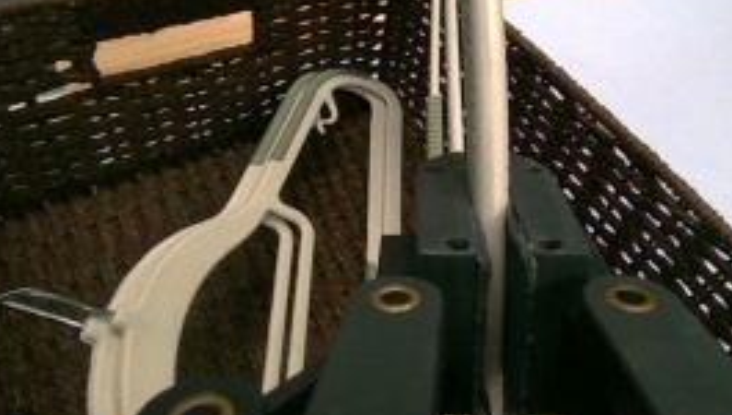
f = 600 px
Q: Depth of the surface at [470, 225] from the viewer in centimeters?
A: 8.6 centimetres
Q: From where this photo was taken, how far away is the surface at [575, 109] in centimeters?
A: 25.7 centimetres
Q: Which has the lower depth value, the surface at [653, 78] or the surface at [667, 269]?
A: The surface at [667, 269]
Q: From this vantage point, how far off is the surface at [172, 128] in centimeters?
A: 34.4 centimetres
